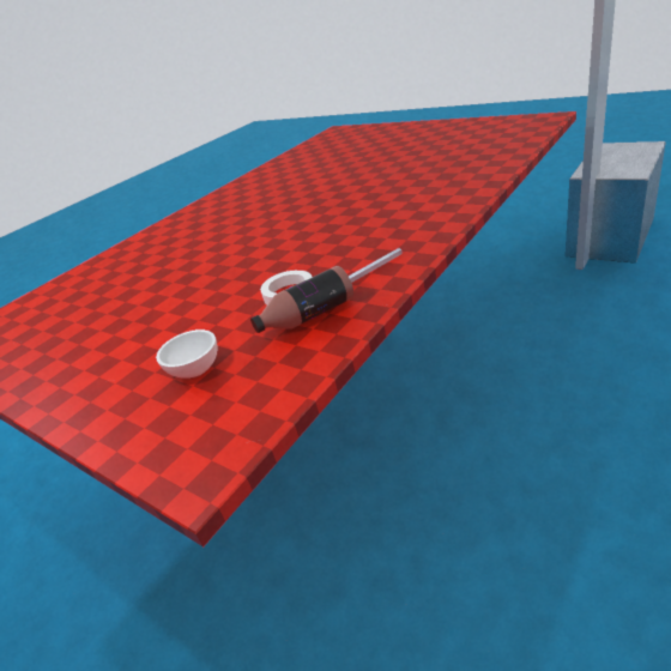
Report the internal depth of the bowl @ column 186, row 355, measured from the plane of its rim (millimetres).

40

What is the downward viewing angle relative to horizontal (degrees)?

34

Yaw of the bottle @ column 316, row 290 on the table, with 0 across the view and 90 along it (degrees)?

32

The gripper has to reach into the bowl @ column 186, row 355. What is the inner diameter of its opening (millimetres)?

92

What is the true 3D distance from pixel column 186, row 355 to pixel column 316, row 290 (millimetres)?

257

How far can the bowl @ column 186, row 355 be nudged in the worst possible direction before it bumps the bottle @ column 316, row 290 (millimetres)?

70

